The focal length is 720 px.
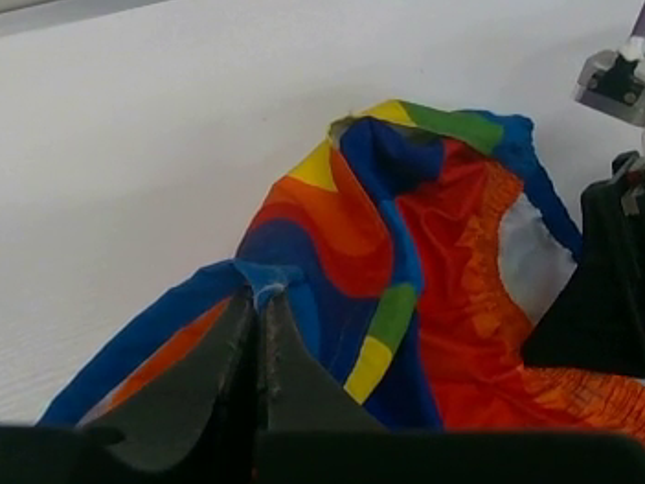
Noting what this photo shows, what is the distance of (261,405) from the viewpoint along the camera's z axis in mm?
90

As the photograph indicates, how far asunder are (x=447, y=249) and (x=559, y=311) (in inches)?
3.25

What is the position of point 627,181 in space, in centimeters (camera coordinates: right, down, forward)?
(15.4, -3.1, 37.0)

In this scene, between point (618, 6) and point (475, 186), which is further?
point (618, 6)

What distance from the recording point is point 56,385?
1.322 ft

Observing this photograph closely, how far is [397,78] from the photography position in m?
0.52

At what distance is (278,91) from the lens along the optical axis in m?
0.49

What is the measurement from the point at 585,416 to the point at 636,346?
8.1 centimetres

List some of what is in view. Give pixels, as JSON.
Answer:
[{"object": "shorts", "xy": [335, 260]}]

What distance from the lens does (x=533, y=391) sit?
0.44 m

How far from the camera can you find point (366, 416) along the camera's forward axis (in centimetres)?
8.4

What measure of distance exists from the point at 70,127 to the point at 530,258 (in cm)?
31.6

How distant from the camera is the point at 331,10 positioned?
1.722ft

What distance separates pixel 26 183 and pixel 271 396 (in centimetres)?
38.8

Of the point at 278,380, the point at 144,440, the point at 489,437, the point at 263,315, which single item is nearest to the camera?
the point at 489,437

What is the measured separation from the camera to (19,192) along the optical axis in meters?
0.43

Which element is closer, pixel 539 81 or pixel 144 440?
pixel 144 440

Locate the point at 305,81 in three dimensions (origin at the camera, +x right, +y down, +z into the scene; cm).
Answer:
(-1.2, -11.2, 50.1)
